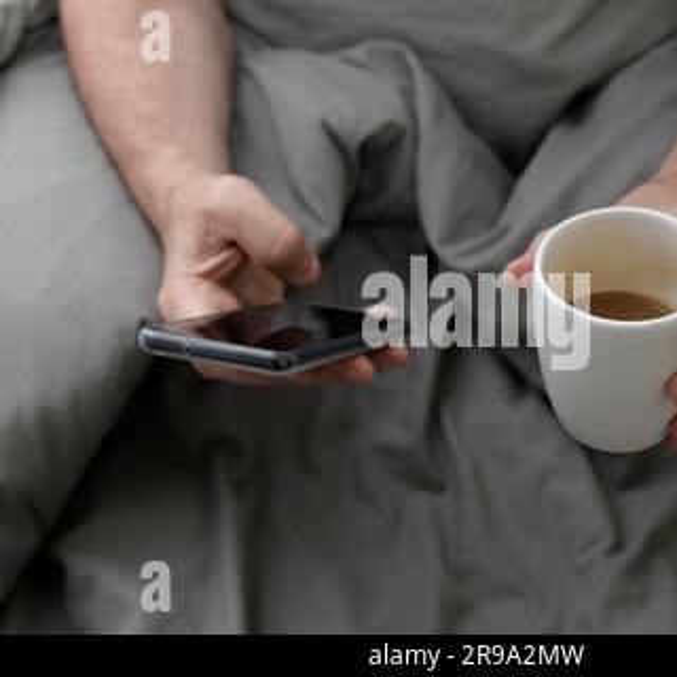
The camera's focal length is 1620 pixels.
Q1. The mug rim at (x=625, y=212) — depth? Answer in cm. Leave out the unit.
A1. 77.1

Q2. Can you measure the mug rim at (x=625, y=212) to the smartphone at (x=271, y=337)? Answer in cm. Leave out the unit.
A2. 17.7

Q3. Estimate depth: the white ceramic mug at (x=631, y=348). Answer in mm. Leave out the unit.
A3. 723

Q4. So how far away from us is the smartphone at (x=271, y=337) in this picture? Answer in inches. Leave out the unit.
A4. 29.8

